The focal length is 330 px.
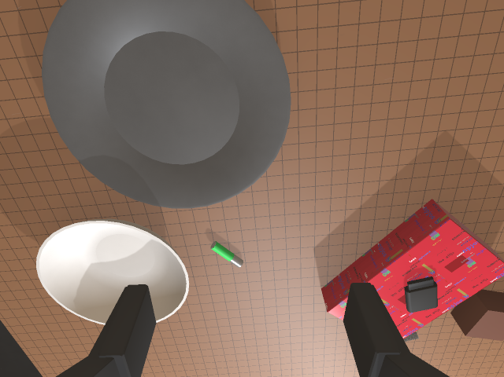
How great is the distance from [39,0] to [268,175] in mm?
243

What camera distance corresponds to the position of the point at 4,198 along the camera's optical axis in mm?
348

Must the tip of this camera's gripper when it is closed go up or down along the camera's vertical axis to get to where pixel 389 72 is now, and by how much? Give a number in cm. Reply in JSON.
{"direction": "up", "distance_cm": 14.5}

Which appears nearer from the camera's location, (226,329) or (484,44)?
(484,44)

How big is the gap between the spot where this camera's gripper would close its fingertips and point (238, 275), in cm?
30.2

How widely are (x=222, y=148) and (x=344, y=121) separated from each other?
0.397 feet

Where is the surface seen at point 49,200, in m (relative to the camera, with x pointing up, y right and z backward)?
(-0.013, -0.218, -0.350)

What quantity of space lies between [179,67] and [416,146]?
0.789 ft

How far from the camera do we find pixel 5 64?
0.28 m

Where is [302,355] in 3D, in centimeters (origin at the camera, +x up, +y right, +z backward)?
(-25.9, 7.7, -50.3)

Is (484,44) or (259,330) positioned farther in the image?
(259,330)

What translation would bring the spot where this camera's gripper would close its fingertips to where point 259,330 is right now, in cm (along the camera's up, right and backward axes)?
(-16.3, 1.0, -35.1)

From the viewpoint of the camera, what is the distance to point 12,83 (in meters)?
0.29

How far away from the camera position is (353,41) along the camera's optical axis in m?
0.28

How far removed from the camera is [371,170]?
33.9cm

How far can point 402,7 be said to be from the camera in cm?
26.2

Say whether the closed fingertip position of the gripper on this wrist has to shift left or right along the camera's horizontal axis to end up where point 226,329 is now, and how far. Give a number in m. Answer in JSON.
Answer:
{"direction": "left", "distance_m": 0.036}

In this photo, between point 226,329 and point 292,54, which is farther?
point 226,329

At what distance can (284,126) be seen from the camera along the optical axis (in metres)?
0.29

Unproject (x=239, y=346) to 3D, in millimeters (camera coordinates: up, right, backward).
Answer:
(-239, -18, -489)

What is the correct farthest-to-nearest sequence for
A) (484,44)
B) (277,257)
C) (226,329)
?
(226,329)
(277,257)
(484,44)

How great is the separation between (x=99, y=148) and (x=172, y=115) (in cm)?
7.7

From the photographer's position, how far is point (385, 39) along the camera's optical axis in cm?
27.4

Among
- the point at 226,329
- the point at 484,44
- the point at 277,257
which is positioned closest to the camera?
the point at 484,44

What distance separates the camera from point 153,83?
0.28 m

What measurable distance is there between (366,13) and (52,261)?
0.39 m

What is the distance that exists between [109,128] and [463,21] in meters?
0.32
